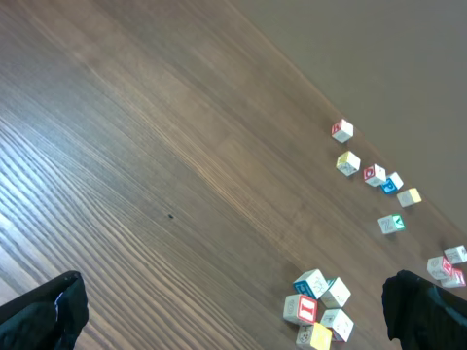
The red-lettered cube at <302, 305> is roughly 1.6 inches across.
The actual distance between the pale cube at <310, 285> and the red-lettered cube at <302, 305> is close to 1.2 inches.
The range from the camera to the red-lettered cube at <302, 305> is 15.7 inches.
